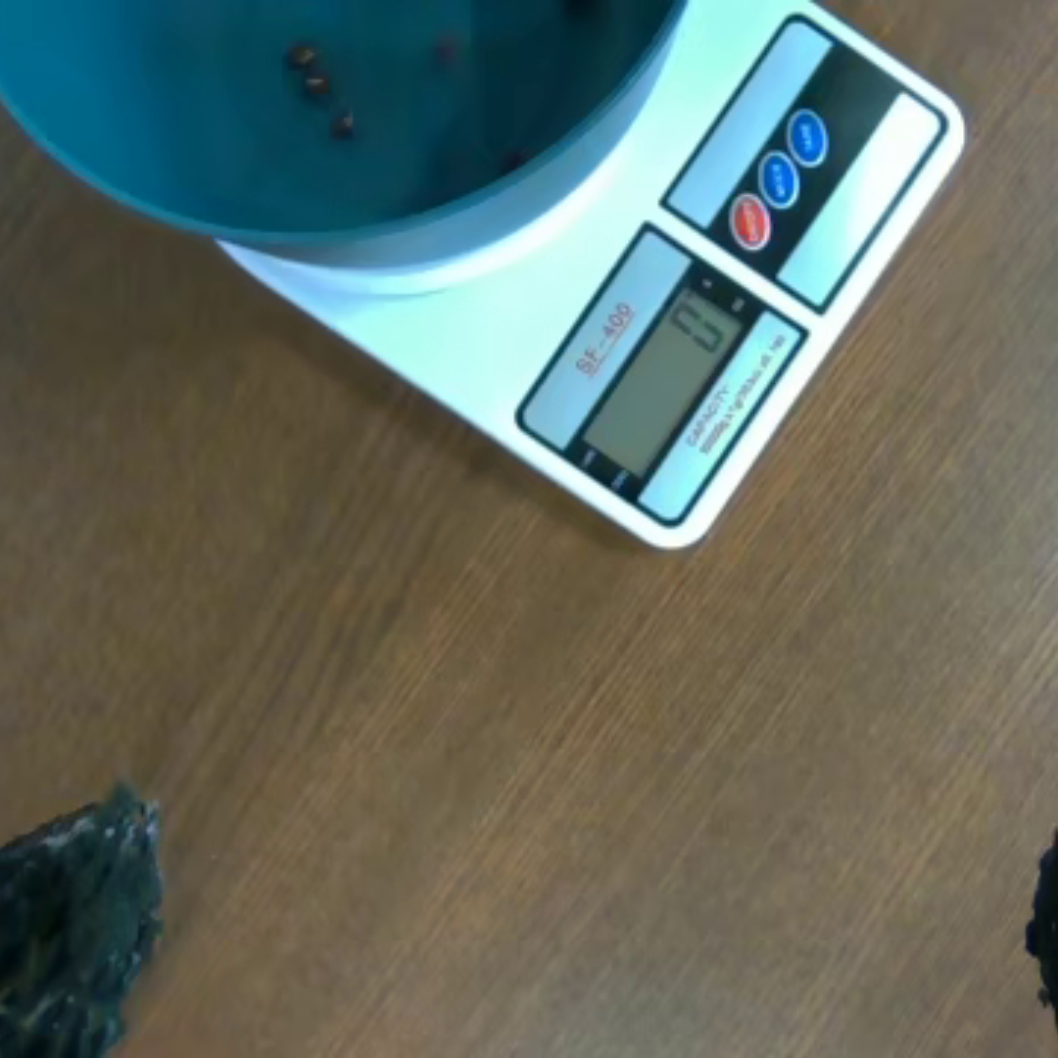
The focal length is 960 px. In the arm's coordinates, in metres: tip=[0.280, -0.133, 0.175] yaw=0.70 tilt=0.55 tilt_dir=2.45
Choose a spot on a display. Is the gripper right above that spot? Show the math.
Display: pixel (680, 357)
Spot straight below the gripper: (679, 703)
Offset right in the picture ≈ 0.001 m
Offset up in the picture ≈ 0.097 m
Picture right, in the arm's axes = (cos(yaw), sin(yaw)) = (cos(0.70), sin(0.70)) = (0.765, 0.644)
Picture up, in the arm's axes = (-sin(yaw), cos(yaw)) = (-0.644, 0.765)
Move = offset right * picture right + offset up * picture up = 0.001 * (0.765, 0.644) + 0.097 * (-0.644, 0.765) = (-0.062, 0.075) m
New position = tip + move = (0.280, -0.133) + (-0.062, 0.075) = (0.218, -0.058) m
Distance to move = sqrt((-0.062)^2 + 0.075^2) = 0.097 m
Lined up (within 0.02 m)? 0.097 >= 0.02, so no
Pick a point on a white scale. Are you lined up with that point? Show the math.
White scale: pixel (627, 336)
Spot straight below the gripper: (679, 703)
Offset right in the picture ≈ -0.014 m
Offset up in the picture ≈ 0.103 m
Picture right, in the arm's axes = (cos(yaw), sin(yaw)) = (cos(0.70), sin(0.70)) = (0.765, 0.644)
Picture up, in the arm's axes = (-sin(yaw), cos(yaw)) = (-0.644, 0.765)
Move = offset right * picture right + offset up * picture up = -0.014 * (0.765, 0.644) + 0.103 * (-0.644, 0.765) = (-0.077, 0.070) m
New position = tip + move = (0.280, -0.133) + (-0.077, 0.070) = (0.203, -0.063) m
Distance to move = sqrt((-0.077)^2 + 0.070^2) = 0.104 m
Lined up (within 0.02 m)? 0.104 >= 0.02, so no
